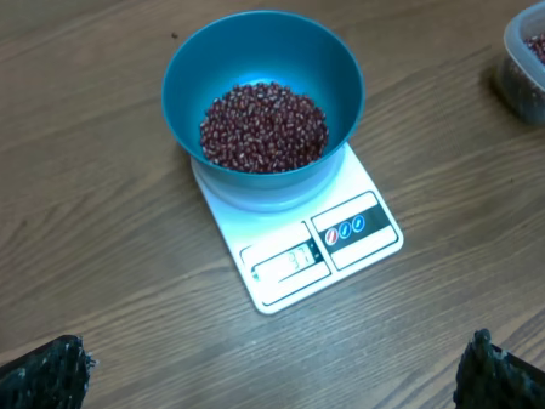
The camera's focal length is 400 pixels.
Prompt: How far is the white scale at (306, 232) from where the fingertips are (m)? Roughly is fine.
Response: 0.27 m

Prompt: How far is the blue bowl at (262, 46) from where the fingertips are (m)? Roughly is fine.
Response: 0.35 m

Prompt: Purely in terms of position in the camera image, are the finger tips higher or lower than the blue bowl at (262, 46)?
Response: lower

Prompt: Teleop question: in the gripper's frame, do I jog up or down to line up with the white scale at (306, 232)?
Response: down

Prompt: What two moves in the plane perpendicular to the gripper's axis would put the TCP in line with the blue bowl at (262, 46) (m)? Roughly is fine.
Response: left by 0.02 m, up by 0.05 m

